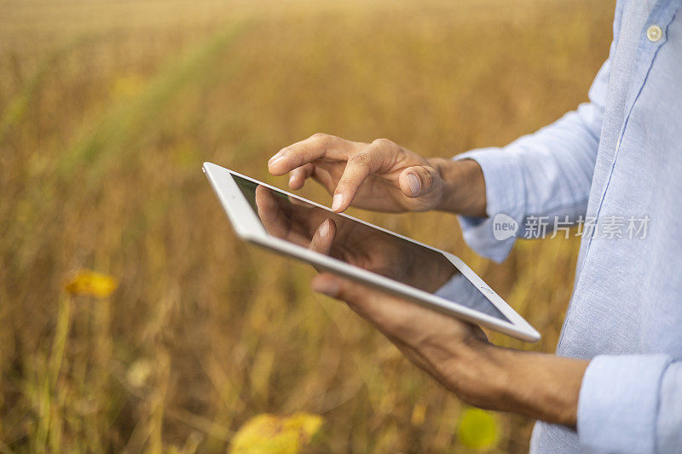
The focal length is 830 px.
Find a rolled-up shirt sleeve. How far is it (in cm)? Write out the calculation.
Location: (540, 175)
Endpoints: (471, 246), (609, 64)
Size in the image = sqrt((609 - 471)**2 + (246 - 64)**2) = 228 px
Physical size ~ 19.4 cm
Distance = focal length * physical size / size in the image = 830 * 19.4 / 228 = 70.6 cm
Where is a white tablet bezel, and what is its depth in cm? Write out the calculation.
Location: (354, 272)
Endpoints: (203, 168), (538, 336)
Size in the image = sqrt((538 - 203)**2 + (336 - 168)**2) = 375 px
Physical size ~ 23.3 cm
Distance = focal length * physical size / size in the image = 830 * 23.3 / 375 = 51.6 cm
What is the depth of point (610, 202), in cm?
56.5
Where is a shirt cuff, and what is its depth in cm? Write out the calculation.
Location: (497, 204)
Endpoints: (493, 259), (499, 148)
Size in the image = sqrt((499 - 493)**2 + (259 - 148)**2) = 111 px
Physical size ~ 9.5 cm
Distance = focal length * physical size / size in the image = 830 * 9.5 / 111 = 71.0 cm
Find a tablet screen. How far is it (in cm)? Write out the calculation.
Location: (362, 246)
Endpoints: (234, 180), (508, 320)
Size in the image = sqrt((508 - 234)**2 + (320 - 180)**2) = 308 px
Physical size ~ 22.3 cm
Distance = focal length * physical size / size in the image = 830 * 22.3 / 308 = 60.1 cm
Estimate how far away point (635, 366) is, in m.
0.504
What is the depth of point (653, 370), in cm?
49.8
